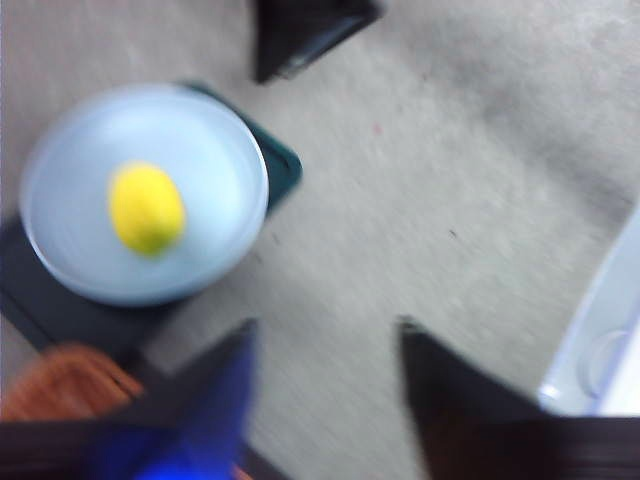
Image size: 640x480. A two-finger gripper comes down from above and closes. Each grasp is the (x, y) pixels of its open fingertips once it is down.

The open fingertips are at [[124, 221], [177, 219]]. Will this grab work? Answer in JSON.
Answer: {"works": false, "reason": "too_narrow"}

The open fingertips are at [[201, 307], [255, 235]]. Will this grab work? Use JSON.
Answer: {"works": false, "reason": "finger_hits_object"}

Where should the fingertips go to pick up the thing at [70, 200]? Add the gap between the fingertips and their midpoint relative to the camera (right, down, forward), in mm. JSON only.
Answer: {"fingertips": [[108, 185], [205, 201]], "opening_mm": 84, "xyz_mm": [-147, -41, 393]}

